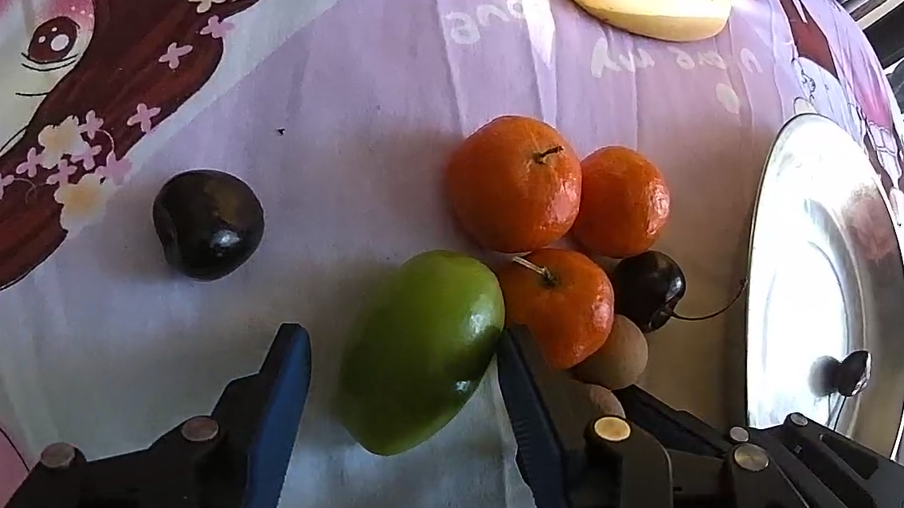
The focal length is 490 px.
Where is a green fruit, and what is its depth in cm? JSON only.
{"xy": [423, 362], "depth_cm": 11.0}
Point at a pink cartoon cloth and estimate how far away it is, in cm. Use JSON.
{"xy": [371, 48], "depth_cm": 16.0}
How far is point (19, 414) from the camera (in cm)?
10.0
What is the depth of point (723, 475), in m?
0.062
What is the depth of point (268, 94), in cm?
14.7
